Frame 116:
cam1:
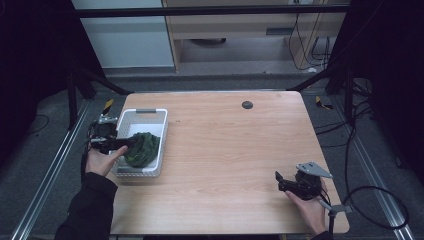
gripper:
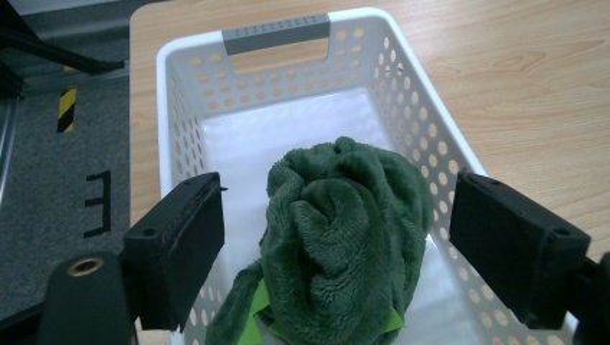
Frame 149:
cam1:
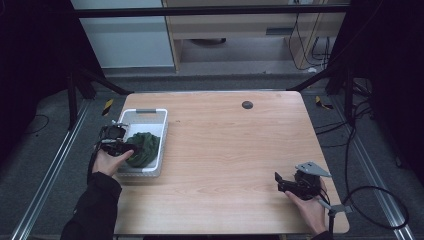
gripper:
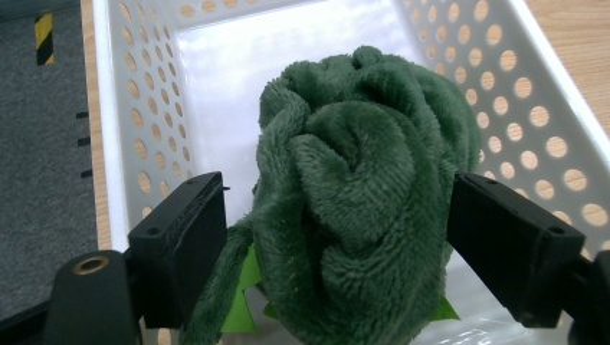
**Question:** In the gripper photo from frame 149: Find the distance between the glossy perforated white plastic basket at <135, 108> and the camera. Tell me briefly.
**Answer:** 129 mm or so.

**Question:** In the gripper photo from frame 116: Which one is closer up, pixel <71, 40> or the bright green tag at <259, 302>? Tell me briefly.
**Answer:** Closer: the bright green tag at <259, 302>

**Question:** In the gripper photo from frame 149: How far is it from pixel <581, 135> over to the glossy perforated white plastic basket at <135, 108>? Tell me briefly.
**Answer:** Close to 172 mm.

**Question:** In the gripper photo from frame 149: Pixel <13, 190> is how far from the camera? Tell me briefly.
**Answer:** Maybe 810 mm.

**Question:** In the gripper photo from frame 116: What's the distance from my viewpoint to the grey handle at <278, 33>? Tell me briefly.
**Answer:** 228 mm or so.

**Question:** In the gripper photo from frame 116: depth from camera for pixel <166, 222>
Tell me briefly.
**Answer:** Maybe 69 mm.

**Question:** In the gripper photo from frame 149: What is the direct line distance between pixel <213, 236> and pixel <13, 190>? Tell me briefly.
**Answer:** Straight line: 1032 mm.

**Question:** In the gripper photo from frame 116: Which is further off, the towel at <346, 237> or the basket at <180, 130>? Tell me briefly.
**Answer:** The basket sits farther back.

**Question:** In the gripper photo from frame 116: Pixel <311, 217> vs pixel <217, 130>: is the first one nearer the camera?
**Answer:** yes

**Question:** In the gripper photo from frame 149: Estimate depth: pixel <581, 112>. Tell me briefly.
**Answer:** About 113 mm.

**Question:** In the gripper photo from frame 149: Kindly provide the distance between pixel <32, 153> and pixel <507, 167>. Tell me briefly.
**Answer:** About 1081 mm apart.

